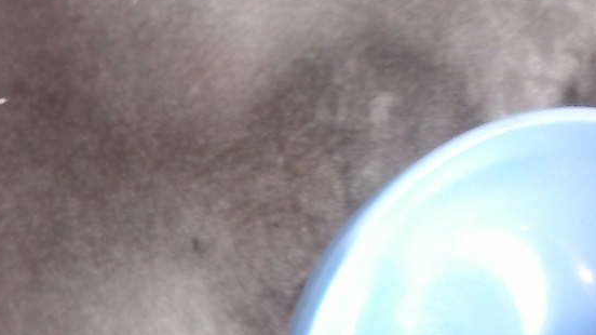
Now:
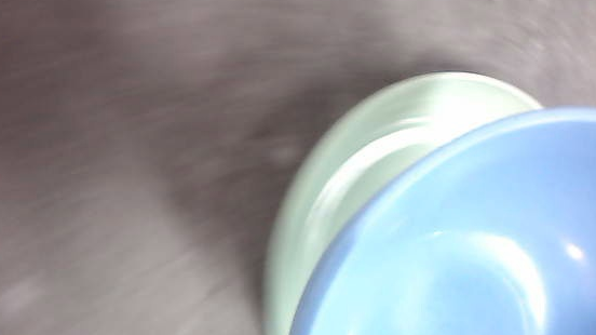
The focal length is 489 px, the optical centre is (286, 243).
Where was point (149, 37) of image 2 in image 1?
out of view
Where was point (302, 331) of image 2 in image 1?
moved
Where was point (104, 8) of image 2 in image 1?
out of view
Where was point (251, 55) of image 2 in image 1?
out of view
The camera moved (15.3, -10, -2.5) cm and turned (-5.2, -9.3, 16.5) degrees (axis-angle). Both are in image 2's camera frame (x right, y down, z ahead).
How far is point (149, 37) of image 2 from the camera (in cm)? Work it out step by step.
Same point in image 1: out of view, so can't triangulate
Depth ≈ 20.5 cm
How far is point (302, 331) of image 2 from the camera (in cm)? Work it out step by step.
Same point in image 1: it moved, so can't triangulate
Depth ≈ 11.8 cm
